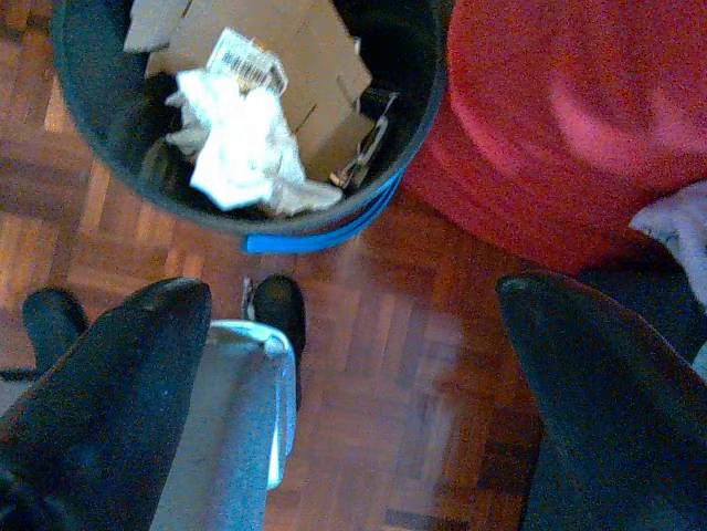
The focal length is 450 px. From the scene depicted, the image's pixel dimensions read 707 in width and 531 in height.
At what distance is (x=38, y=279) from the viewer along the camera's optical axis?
0.612 metres

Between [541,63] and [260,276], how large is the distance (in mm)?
461

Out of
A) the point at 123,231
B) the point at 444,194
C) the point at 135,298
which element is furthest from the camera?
the point at 123,231

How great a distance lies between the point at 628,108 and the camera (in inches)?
9.61

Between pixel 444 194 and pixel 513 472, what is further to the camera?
pixel 513 472

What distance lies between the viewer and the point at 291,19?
1.391ft

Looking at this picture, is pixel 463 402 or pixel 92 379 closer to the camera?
pixel 92 379

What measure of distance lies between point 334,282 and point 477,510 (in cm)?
38.9

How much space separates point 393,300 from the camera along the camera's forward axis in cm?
62.4

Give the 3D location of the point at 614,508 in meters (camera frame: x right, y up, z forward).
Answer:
(0.038, -0.036, 0.065)

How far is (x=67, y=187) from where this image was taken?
0.609m

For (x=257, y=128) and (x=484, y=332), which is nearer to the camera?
(x=257, y=128)

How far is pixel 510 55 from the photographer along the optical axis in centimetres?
27.3

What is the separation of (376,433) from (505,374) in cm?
20.2

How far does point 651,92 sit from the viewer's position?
227 millimetres

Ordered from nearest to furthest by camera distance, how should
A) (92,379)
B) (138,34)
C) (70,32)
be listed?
1. (92,379)
2. (70,32)
3. (138,34)

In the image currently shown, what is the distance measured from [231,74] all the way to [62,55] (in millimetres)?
150

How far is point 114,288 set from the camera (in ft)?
2.025

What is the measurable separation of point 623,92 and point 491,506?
603mm

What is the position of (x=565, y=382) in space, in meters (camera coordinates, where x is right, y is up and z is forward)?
(0.036, -0.021, 0.076)

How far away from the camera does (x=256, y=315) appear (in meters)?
0.573

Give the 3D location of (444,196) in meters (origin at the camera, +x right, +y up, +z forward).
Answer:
(0.102, 0.072, 0.504)

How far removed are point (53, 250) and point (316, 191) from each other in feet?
1.487
